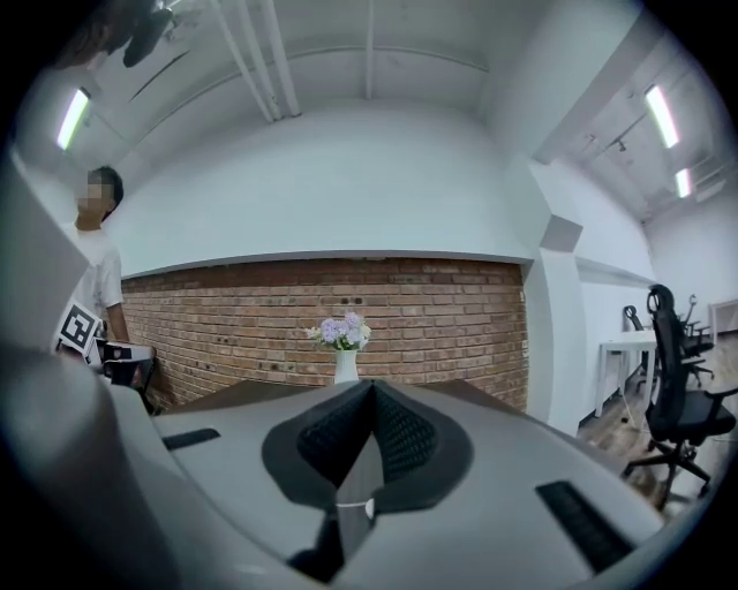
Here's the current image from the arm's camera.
Input: please estimate depth for the surface at <251, 375>
A. 1258 mm B. 802 mm
Output: B
Input: If I drew a straight line from the surface at <451, 290> to the surface at <313, 367>, how long would it be?
A. 1412 mm B. 837 mm C. 496 mm D. 2382 mm
Output: B
Input: please estimate depth for the surface at <431, 172>
A. 897 mm B. 1463 mm
Output: A
